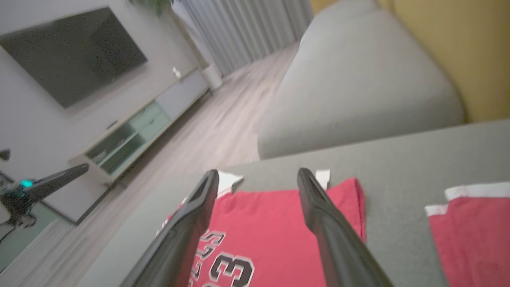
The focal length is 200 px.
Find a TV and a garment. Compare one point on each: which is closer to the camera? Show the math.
TV: pixel (71, 52), depth: about 191.3 cm
Garment: pixel (259, 223), depth: about 34.3 cm
Comparison: 34.3 < 191.3
Answer: garment
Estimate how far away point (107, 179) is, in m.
1.904
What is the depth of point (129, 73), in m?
2.465
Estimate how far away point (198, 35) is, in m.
3.707
